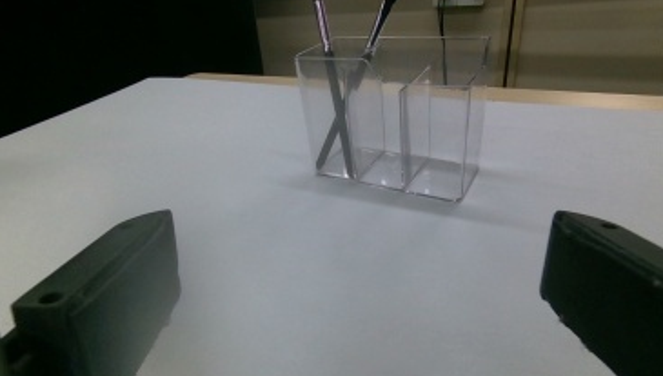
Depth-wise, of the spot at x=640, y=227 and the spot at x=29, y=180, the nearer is the spot at x=640, y=227.
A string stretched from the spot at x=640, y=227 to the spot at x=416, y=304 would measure 148 millimeters.
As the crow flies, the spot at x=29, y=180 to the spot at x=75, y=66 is 758 millimeters.
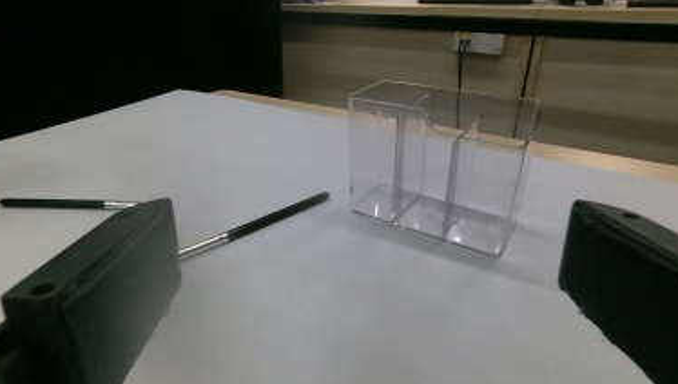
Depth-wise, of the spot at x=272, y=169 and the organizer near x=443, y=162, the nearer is the organizer near x=443, y=162.
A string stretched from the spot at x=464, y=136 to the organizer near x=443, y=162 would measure 23 millimeters.
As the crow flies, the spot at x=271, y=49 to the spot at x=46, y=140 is 1082 millimeters.
